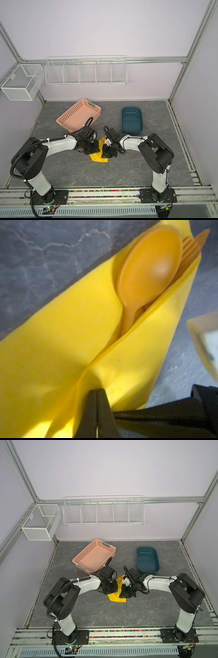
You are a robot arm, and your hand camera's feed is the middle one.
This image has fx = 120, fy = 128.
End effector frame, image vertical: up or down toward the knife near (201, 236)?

Go up.

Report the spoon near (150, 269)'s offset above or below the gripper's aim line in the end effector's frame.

Around 8.4 cm up, I think.

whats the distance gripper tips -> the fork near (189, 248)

12.5 cm, roughly.

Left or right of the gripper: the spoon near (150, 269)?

Easy: right.

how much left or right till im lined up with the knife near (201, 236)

About 9.0 cm right.

